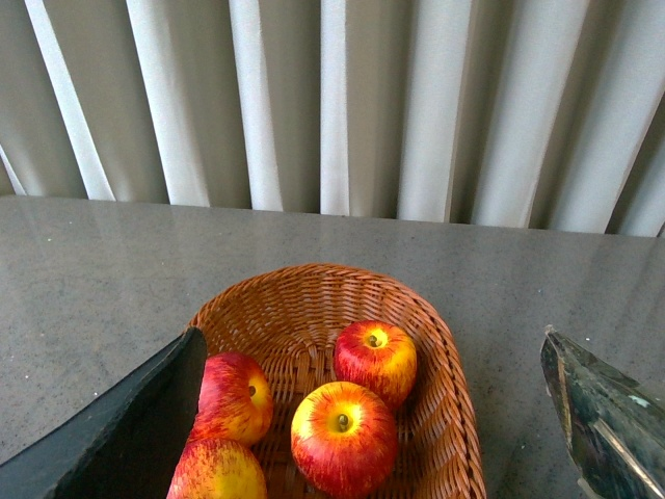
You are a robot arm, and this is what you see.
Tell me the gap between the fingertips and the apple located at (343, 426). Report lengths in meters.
0.194 meters
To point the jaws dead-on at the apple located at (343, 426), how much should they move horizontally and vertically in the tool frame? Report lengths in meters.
left 0.001 meters and down 0.165 meters
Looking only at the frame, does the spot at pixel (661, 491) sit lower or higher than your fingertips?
lower
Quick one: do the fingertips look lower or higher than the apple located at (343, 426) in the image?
higher
